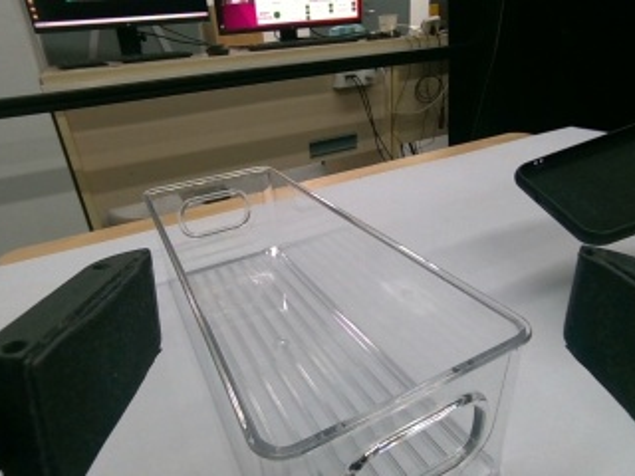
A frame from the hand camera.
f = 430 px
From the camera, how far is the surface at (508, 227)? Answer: around 38.1 cm
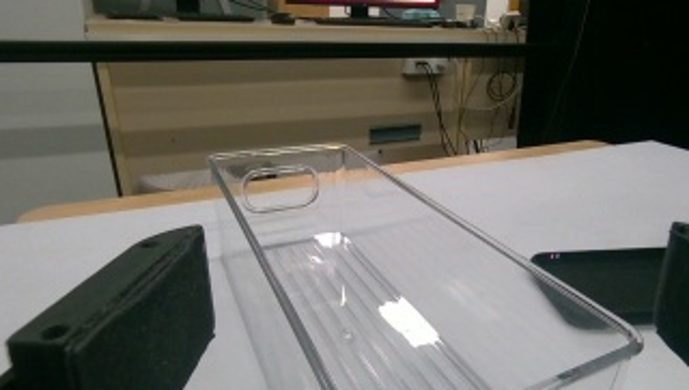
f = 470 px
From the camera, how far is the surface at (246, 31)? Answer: around 138.7 cm
